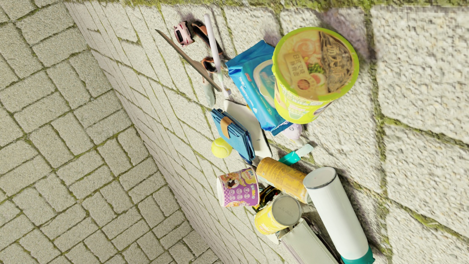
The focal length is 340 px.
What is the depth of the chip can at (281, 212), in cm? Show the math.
Edges: (254, 224), (300, 204)
Real size parallel to the image plane ≈ 12.3 cm
Size in pixels = sqrt((300 - 254)^2 + (224 - 204)^2) = 50 px
Distance from the camera = focal length * real size / size in pixels = 340 * 12.3 / 50 = 83.6 cm
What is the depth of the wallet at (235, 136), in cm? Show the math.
Edges: (210, 111), (255, 156)
Real size parallel to the image plane ≈ 15.9 cm
Size in pixels = sqrt((255 - 210)^2 + (156 - 111)^2) = 64 px
Distance from the camera = focal length * real size / size in pixels = 340 * 15.9 / 64 = 84.5 cm
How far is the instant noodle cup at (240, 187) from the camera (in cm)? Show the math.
Edges: (216, 187), (258, 187)
Real size parallel to the image plane ≈ 11.4 cm
Size in pixels = 258 - 216 = 42 px
Distance from the camera = focal length * real size / size in pixels = 340 * 11.4 / 42 = 92.3 cm
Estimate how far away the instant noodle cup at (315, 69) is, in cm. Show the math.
Edges: (307, 26), (307, 123)
Real size parallel to the image plane ≈ 14.1 cm
Size in pixels = 123 - 26 = 97 px
Distance from the camera = focal length * real size / size in pixels = 340 * 14.1 / 97 = 49.4 cm
